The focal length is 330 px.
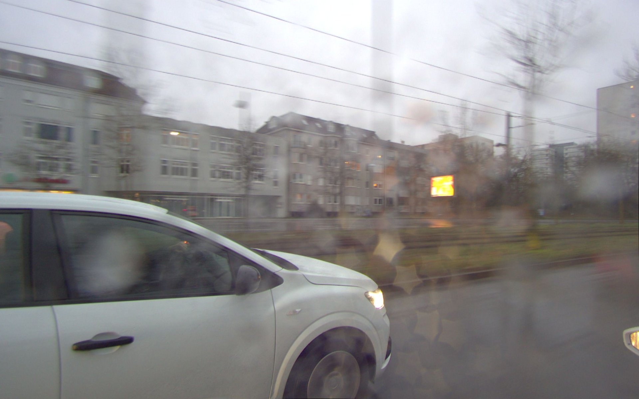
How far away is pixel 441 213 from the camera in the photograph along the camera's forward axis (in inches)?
1785

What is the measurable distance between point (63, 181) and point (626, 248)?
1776 inches

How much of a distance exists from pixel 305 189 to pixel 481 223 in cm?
3125

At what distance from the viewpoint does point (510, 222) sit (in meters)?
25.6

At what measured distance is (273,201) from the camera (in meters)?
47.0

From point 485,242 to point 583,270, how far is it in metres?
4.26

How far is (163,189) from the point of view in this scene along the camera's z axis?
37.0 meters

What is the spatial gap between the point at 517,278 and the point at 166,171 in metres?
37.3

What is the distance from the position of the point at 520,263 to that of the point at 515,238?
6594mm

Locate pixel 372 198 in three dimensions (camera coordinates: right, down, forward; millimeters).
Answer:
(9274, -687, 60037)

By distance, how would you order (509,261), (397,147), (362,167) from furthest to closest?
1. (397,147)
2. (362,167)
3. (509,261)

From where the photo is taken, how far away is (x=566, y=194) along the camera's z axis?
54.3m

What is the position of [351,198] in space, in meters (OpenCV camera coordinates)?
(5.04, -0.59, 56.03)

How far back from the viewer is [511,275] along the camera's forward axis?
701 centimetres

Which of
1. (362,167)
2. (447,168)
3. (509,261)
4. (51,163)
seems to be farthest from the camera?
(362,167)

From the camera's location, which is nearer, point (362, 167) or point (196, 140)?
point (196, 140)

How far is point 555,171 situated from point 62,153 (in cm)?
4793

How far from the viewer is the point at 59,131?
35.1 metres

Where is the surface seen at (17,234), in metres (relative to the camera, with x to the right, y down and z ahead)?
(-1.45, 0.15, 1.56)

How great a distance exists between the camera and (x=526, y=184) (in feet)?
31.5

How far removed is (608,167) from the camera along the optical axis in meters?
32.1

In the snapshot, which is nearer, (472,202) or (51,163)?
(51,163)

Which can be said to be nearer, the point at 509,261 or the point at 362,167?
the point at 509,261
